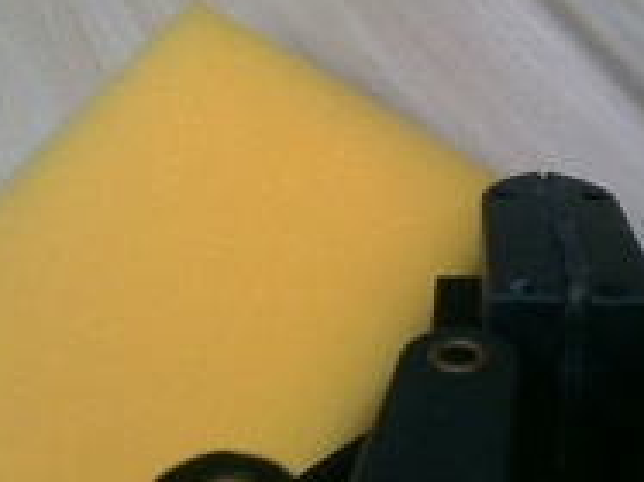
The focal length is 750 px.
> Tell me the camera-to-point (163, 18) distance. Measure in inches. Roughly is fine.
7
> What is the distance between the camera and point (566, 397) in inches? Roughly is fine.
3
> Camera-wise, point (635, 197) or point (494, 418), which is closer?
point (494, 418)
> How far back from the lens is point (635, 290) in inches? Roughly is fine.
3
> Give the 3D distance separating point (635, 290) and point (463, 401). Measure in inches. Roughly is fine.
1
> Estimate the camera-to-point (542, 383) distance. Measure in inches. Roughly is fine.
3
